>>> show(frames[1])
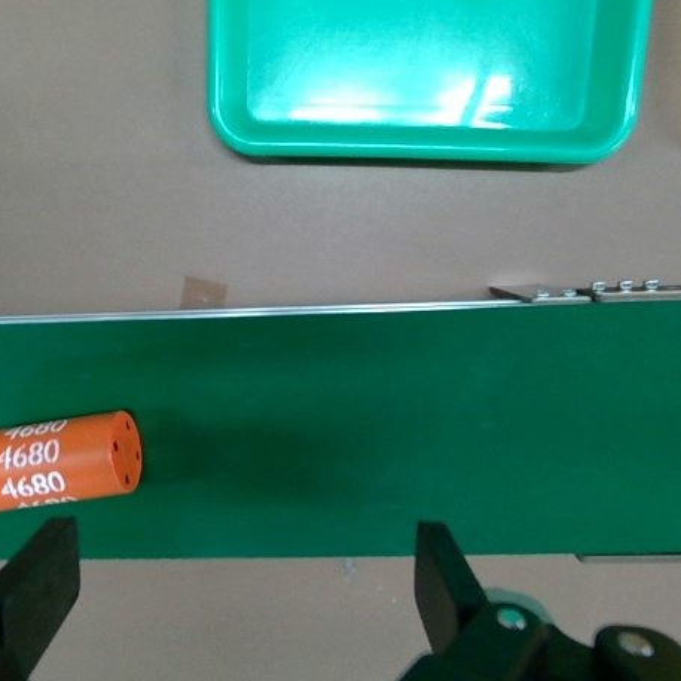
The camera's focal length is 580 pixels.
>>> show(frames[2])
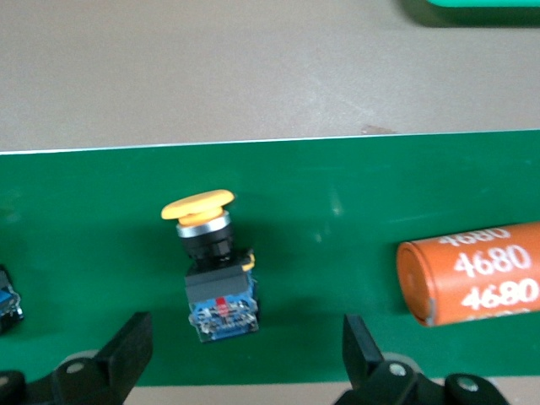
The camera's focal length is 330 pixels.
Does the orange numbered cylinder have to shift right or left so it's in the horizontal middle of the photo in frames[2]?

Left

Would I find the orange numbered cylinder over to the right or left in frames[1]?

Left

